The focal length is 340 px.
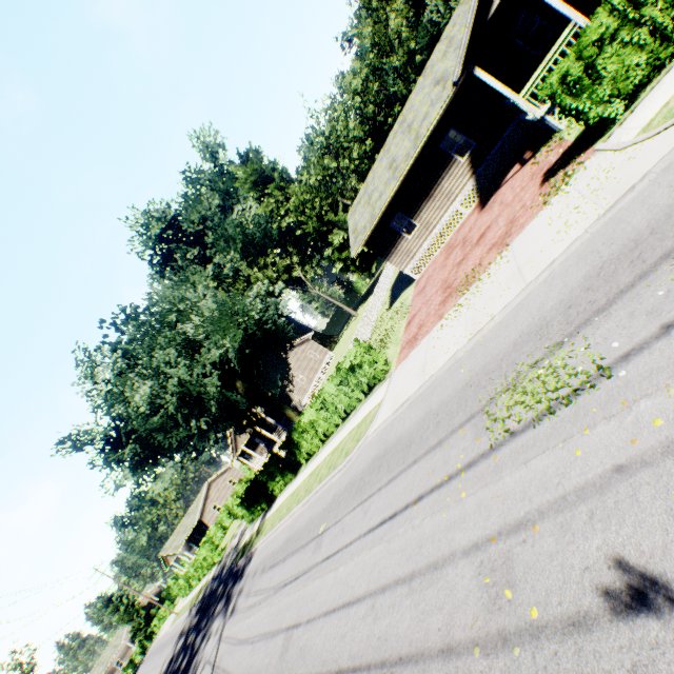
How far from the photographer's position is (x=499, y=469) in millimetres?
5652

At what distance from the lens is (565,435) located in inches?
191

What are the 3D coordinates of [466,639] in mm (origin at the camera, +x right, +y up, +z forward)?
(1699, -3987, 4438)

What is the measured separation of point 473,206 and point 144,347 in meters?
19.5

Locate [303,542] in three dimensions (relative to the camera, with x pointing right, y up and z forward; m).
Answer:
(-1.28, -7.95, 13.02)

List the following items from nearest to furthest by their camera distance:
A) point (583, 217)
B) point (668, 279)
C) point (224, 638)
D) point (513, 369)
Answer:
1. point (668, 279)
2. point (513, 369)
3. point (583, 217)
4. point (224, 638)

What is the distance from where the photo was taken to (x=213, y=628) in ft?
63.4

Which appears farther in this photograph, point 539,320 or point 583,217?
point 583,217

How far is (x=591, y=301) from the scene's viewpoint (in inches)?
232

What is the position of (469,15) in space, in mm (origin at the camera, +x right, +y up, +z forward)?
(4452, 10837, 11352)

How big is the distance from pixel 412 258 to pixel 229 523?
44.8 m

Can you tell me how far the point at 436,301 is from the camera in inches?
599

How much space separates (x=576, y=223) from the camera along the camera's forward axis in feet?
25.6

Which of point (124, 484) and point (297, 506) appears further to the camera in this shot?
point (124, 484)

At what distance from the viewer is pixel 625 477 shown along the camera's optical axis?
3.78 meters

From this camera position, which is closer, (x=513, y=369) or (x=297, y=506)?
(x=513, y=369)

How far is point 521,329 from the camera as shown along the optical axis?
7434 millimetres

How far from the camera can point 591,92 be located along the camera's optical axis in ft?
28.2

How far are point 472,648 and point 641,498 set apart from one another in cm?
281

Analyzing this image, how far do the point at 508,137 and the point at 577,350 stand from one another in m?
16.6

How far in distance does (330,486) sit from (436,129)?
732 inches

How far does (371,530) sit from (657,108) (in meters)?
11.6

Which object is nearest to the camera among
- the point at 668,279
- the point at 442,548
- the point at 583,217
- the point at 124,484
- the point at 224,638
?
the point at 668,279
